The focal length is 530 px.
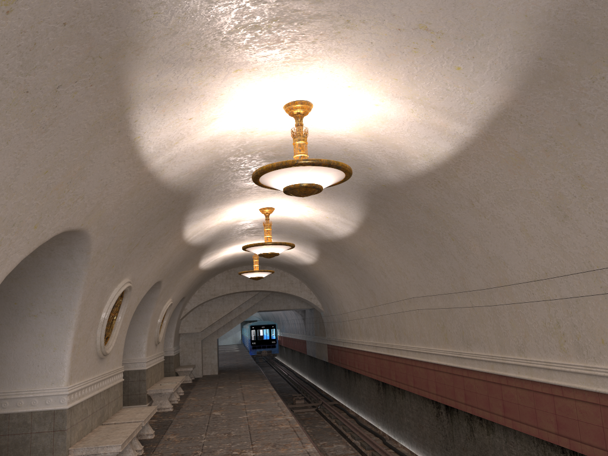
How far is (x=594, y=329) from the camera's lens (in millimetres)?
5247

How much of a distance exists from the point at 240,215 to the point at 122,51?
6.93 metres

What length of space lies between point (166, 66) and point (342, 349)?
14.7 metres

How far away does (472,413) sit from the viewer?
8.08 meters

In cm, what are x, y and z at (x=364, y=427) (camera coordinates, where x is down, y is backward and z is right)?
(525, -1388, 159)

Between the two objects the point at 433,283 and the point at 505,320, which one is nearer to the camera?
the point at 505,320

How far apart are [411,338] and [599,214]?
6.45 meters

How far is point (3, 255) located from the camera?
13.0 ft

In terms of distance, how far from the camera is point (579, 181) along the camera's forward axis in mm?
4595

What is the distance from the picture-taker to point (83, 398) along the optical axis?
690 centimetres

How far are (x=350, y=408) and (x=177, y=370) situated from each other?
6.08 m

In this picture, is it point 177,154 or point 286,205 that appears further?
point 286,205

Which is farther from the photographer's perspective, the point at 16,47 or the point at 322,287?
the point at 322,287

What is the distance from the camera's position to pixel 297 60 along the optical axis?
4460 millimetres

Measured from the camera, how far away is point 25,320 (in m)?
6.28

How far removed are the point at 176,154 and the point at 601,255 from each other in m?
4.31

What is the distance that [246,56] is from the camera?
13.8ft

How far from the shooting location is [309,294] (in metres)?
19.5

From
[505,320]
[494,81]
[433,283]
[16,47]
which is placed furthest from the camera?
[433,283]

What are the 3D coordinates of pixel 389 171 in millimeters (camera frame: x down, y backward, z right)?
(-733, -6879, 1121)

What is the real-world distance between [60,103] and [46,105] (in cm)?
11

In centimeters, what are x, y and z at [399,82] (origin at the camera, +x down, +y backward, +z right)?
(-131, -477, 87)

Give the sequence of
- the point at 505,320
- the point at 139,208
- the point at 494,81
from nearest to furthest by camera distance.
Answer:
the point at 494,81, the point at 139,208, the point at 505,320
